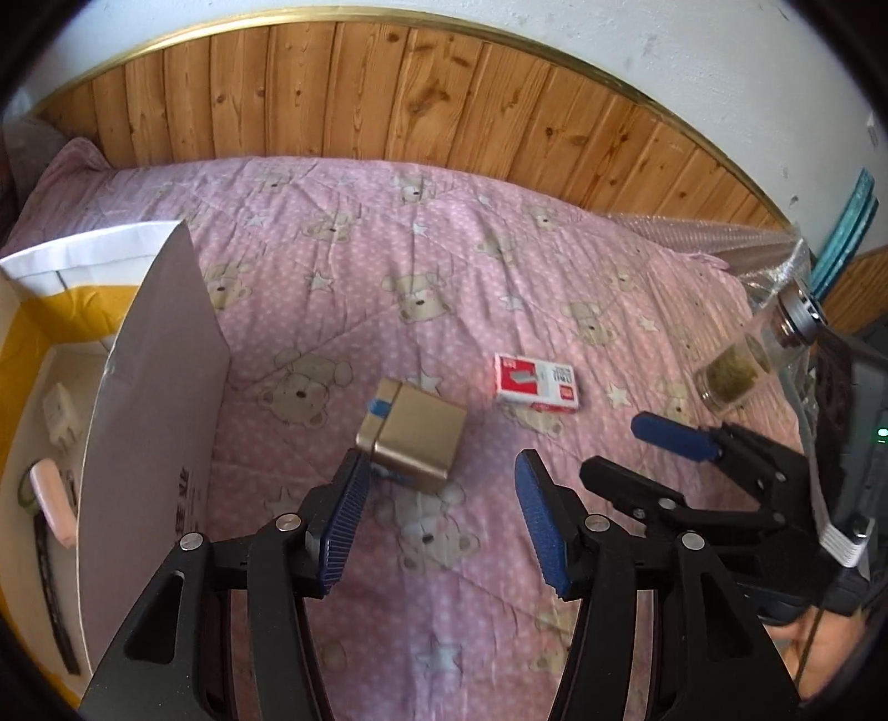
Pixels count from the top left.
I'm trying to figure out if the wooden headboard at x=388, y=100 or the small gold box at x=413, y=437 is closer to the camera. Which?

small gold box

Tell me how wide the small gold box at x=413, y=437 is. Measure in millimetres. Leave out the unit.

51

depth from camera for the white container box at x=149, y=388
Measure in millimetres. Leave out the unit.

106

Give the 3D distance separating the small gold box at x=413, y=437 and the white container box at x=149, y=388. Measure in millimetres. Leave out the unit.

133

